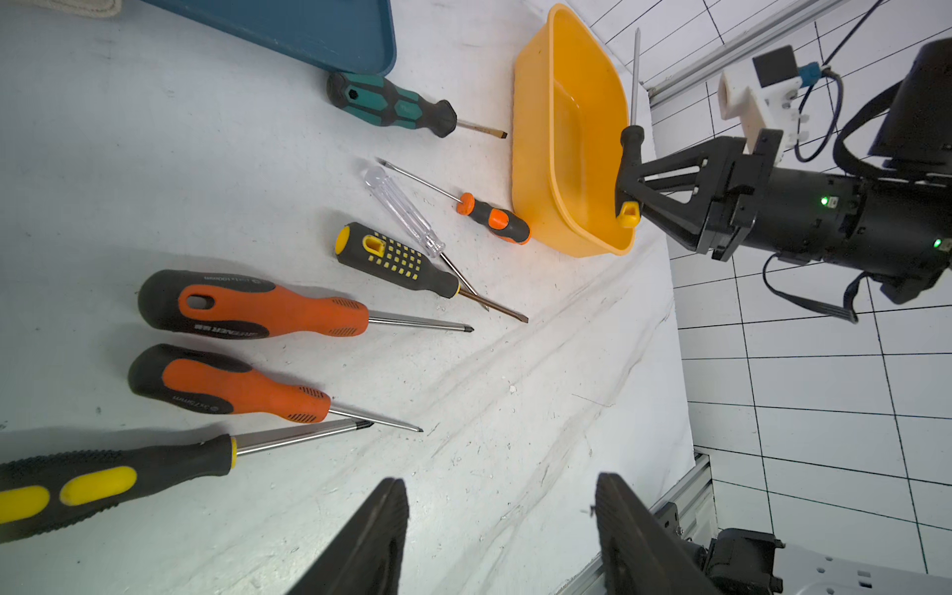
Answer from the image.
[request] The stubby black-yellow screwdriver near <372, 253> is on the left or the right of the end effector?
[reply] For the stubby black-yellow screwdriver near <372, 253>, it's left.
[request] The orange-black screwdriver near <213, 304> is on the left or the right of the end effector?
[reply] For the orange-black screwdriver near <213, 304>, it's left.
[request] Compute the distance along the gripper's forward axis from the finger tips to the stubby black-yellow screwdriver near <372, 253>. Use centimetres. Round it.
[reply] That'd be 14 centimetres.
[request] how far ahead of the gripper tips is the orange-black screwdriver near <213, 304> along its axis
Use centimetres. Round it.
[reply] 7 centimetres along the approach axis.
